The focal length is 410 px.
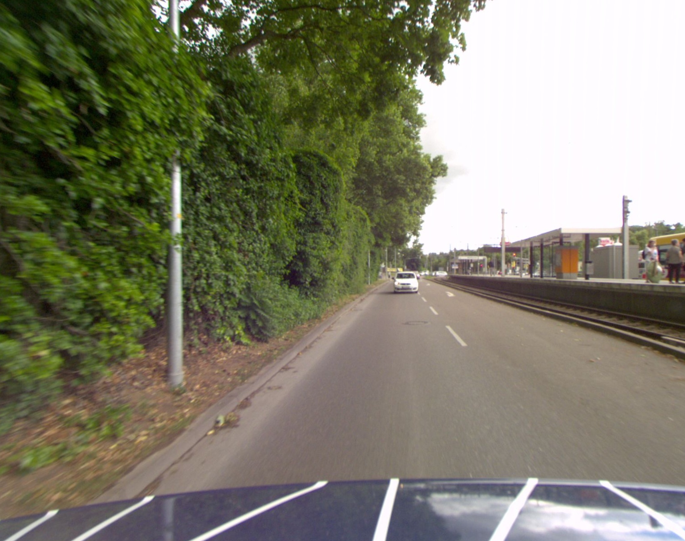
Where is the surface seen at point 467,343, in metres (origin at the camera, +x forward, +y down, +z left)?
(8.85, 1.64, -2.85)

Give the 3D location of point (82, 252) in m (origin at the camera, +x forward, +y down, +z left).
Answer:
(4.19, -0.17, 2.37)

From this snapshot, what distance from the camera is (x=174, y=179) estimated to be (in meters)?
5.02

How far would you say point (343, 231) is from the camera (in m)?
13.7

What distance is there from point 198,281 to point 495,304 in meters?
14.8

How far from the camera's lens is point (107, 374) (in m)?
3.93

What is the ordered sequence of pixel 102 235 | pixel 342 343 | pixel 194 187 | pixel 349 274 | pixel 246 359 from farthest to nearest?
pixel 349 274
pixel 342 343
pixel 246 359
pixel 194 187
pixel 102 235

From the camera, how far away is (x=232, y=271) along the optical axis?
6.79 metres

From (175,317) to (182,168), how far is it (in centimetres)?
196

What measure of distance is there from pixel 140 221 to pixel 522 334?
8505mm

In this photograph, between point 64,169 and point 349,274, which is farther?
point 349,274

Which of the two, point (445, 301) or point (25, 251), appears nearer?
point (25, 251)

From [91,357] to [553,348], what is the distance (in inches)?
302

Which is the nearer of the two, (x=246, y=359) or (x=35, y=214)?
(x=35, y=214)

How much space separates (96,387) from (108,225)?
148cm

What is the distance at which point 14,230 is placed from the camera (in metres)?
3.16

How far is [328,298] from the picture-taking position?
14255mm

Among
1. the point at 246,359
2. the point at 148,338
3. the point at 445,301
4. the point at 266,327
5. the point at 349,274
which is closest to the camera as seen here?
the point at 148,338

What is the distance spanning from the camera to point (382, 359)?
25.8 feet

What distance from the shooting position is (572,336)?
9.16 m

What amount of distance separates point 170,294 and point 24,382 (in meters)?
1.85

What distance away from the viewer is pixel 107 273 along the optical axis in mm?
4463

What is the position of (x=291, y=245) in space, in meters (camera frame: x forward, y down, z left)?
(10.60, -0.63, 1.19)
